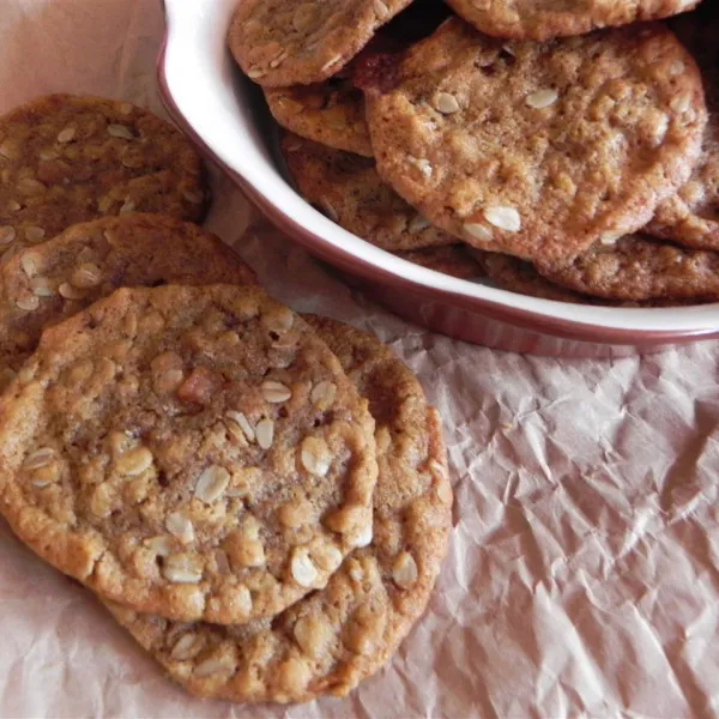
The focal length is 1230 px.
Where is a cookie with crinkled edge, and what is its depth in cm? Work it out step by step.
Location: (364, 576)
Edges: (246, 699), (433, 411)
Apparent size = sqrt((433 - 246)**2 + (699 - 411)**2) = 343 px
Real size ~ 7.3 cm
Depth = focal length * real size / apparent size = 1230 * 7.3 / 343 = 26.2 cm
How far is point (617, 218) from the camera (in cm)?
25.2
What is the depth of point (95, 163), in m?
0.322
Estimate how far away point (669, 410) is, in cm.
30.0
